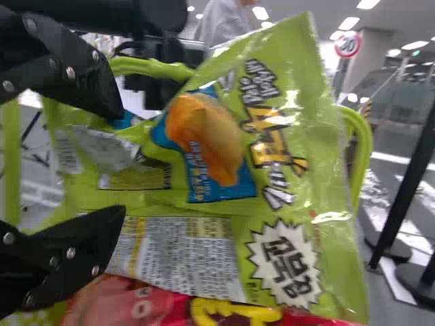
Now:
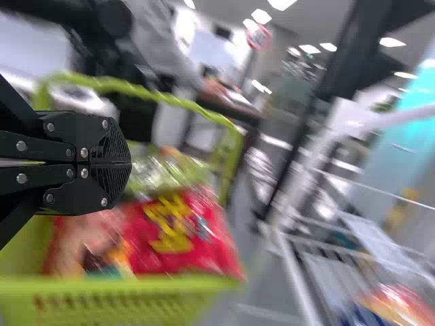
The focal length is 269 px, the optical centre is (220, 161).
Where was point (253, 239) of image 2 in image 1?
[371, 279]
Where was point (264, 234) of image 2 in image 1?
[385, 273]
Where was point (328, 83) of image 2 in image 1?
out of view
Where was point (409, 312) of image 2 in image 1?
out of view
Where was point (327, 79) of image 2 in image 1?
out of view
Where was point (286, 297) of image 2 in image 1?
out of view
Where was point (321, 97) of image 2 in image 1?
out of view
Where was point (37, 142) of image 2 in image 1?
on the gripper
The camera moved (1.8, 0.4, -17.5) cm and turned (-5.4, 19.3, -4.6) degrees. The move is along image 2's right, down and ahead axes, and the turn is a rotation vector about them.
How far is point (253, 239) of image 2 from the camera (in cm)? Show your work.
Same point in image 1: (371, 279)
Lens distortion: small
Without the rotation = (371, 279) rotated by (5.4, -19.3, 4.6) degrees = (257, 246)
Disparity in y = 246 - 239 = 7 px, too small to triangulate
Depth by eye ≈ 206.6 cm
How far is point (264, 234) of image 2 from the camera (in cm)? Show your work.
Same point in image 1: (385, 273)
Lens distortion: small
Without the rotation = (385, 273) rotated by (5.4, -19.3, 4.6) degrees = (268, 240)
Disparity in y = 240 - 234 = 6 px, too small to triangulate
Depth by eye ≈ 217.2 cm
